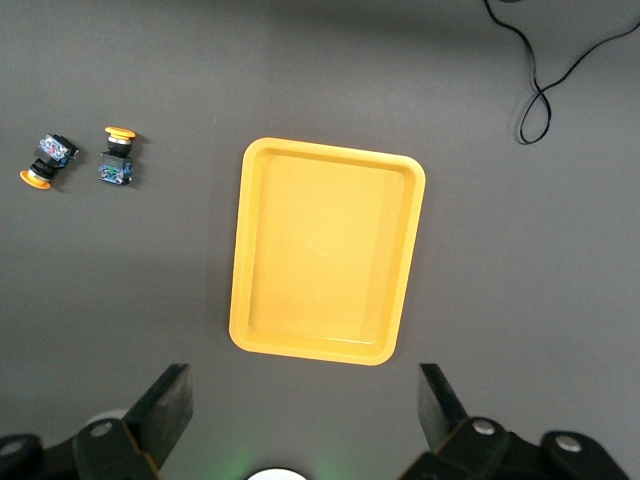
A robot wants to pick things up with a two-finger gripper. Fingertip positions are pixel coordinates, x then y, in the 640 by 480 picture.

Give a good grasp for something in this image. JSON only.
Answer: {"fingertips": [[96, 163], [144, 150]]}

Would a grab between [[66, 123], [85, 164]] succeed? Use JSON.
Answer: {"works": false, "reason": "slips"}

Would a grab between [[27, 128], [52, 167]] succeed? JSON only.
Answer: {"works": false, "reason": "finger_hits_object"}

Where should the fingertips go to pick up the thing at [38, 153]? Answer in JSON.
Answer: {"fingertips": [[35, 141], [75, 176]]}

